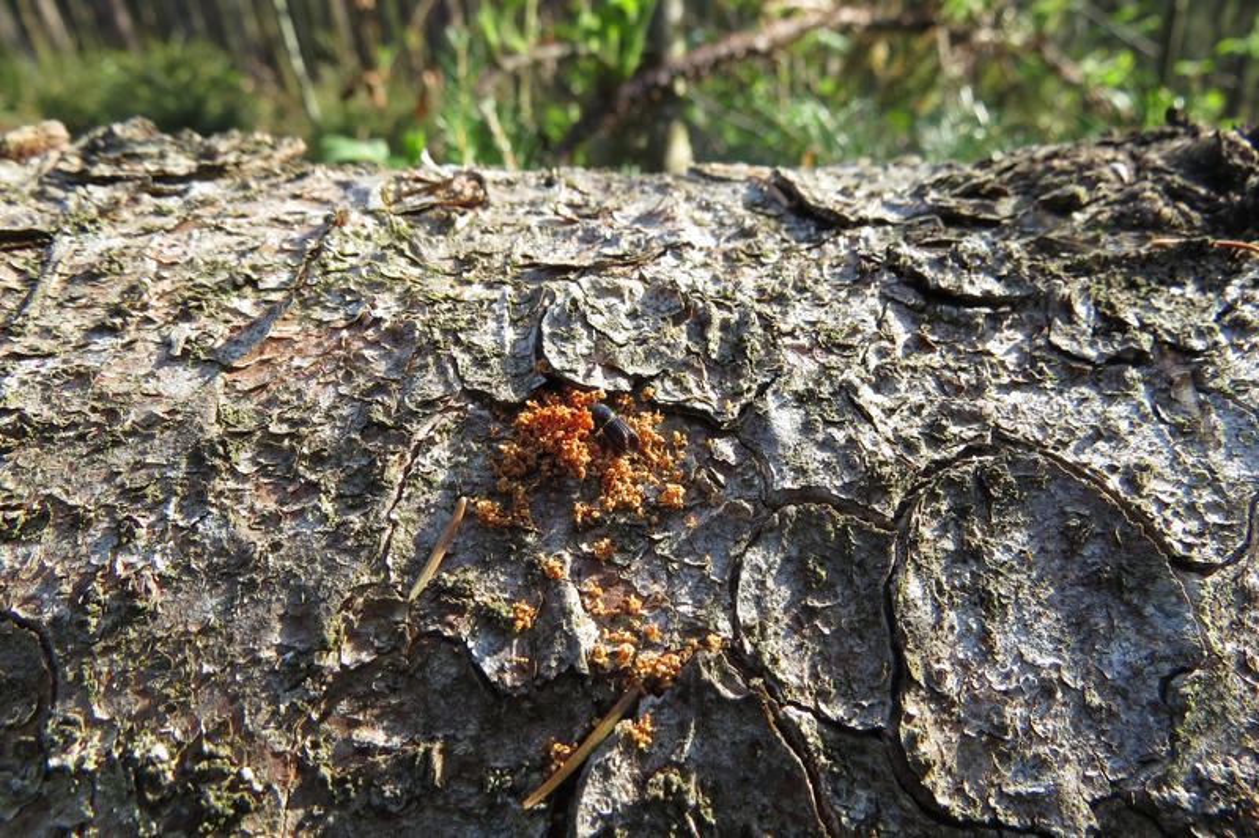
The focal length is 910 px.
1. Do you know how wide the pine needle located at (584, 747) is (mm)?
1 mm.
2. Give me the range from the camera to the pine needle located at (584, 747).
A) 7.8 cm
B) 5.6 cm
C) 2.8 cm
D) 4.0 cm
A) 7.8 cm
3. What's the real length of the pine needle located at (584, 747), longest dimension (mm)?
14 mm.
